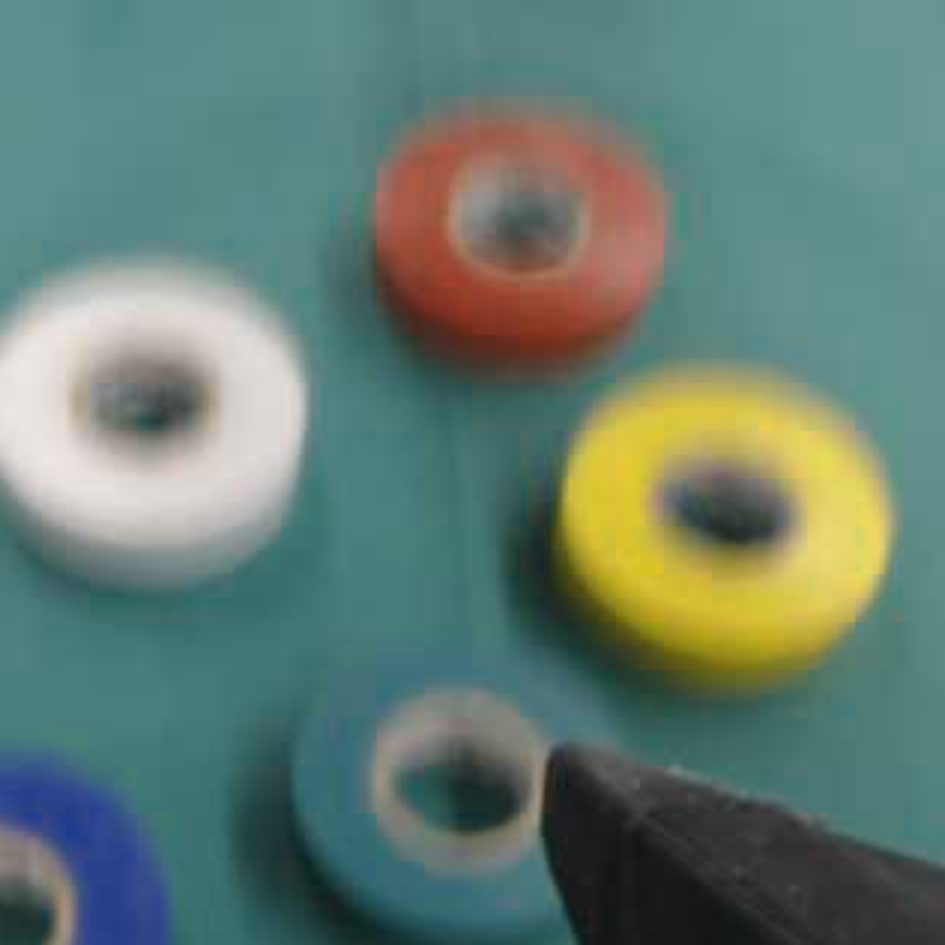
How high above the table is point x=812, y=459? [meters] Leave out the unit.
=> 0.020
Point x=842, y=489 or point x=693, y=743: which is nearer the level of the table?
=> point x=693, y=743
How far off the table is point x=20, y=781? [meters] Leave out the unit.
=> 0.018
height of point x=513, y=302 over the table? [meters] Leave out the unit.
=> 0.017
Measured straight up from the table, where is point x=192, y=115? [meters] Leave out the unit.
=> 0.000
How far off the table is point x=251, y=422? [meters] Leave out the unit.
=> 0.018
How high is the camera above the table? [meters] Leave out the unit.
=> 0.369
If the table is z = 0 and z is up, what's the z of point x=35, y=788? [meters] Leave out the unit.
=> 0.018
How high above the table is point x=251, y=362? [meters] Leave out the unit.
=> 0.018
